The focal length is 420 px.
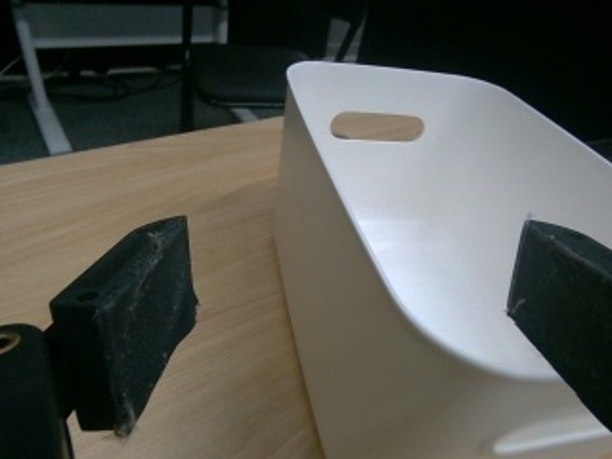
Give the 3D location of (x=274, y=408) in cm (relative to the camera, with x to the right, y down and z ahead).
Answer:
(-1.9, 10.8, 25.1)

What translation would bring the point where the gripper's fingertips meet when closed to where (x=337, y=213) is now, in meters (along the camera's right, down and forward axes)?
(0.002, -0.015, 0.069)

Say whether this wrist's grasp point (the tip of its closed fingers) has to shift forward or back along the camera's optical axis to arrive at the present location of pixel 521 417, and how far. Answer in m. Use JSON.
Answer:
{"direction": "forward", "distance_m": 0.022}

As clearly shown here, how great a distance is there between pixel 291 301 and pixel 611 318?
228mm

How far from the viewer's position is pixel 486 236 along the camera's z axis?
339 mm

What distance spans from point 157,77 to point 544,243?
7.439 feet

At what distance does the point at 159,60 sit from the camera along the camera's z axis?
2121mm

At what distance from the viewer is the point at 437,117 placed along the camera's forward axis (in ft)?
1.159

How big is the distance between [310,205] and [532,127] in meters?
0.188

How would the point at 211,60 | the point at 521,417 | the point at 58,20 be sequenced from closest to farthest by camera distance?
the point at 521,417 < the point at 211,60 < the point at 58,20

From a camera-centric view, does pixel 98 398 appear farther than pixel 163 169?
No

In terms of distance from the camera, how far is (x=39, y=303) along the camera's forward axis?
11.18 inches

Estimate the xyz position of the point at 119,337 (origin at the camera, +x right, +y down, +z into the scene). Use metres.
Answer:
(-0.030, 0.018, 0.068)

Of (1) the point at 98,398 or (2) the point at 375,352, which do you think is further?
(2) the point at 375,352

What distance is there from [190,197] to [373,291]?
28.7cm

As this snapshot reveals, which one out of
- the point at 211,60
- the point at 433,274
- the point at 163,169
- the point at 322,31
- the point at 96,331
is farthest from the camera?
the point at 322,31

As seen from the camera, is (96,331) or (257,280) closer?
(96,331)

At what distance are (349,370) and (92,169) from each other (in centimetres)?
34.4

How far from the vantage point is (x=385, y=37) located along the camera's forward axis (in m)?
1.304

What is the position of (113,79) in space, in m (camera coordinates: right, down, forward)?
(-0.914, -0.715, 1.986)

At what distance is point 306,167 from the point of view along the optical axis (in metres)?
0.232

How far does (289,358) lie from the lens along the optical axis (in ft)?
0.914

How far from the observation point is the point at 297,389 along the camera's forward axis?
0.861 feet

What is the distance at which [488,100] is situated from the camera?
0.337 meters

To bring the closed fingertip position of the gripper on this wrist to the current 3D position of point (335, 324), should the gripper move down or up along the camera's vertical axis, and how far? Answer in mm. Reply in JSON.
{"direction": "down", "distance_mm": 37}

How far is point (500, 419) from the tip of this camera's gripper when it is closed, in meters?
0.081

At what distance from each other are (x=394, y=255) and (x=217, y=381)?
18.6 cm
